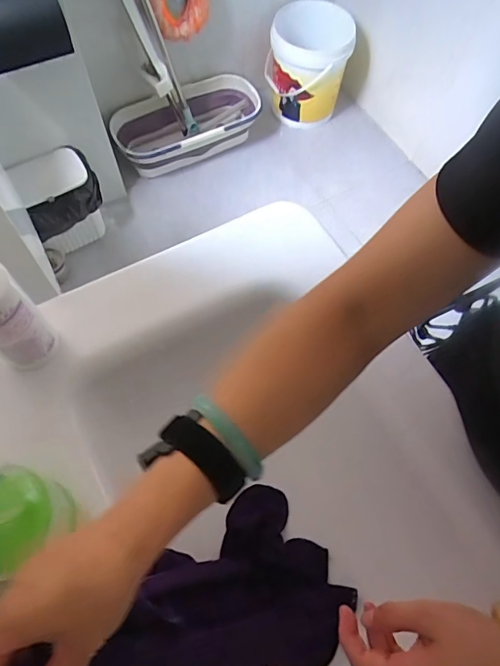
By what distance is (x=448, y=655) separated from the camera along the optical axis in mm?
317

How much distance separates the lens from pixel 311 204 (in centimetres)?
171.4

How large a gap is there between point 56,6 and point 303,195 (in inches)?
38.01

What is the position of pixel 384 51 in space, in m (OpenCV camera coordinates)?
(0.468, -0.979, 1.536)

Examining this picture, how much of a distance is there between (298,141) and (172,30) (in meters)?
0.592

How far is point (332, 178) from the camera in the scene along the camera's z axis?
1.690m

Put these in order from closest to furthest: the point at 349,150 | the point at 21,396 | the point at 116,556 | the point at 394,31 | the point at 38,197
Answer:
the point at 116,556 → the point at 21,396 → the point at 38,197 → the point at 394,31 → the point at 349,150

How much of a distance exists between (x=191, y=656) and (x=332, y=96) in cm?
187.1

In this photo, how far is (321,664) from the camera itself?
0.473 metres

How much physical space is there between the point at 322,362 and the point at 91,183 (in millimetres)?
1319

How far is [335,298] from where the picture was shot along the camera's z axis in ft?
1.019

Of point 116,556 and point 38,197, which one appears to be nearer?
point 116,556

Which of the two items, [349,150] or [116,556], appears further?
[349,150]

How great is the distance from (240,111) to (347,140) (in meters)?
0.417

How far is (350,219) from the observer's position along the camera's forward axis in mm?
1701

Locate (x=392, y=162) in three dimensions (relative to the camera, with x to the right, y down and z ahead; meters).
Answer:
(0.535, -0.638, 1.667)

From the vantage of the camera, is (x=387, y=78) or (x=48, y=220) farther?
(x=387, y=78)

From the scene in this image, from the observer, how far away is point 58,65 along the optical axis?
107.1cm

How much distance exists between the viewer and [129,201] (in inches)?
65.27

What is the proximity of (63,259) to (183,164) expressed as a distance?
576 millimetres

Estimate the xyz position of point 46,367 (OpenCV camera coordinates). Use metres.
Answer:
(-0.217, 0.037, 0.484)

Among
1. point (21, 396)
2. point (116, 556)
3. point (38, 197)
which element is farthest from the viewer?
point (38, 197)

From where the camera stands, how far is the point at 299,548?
0.529 meters
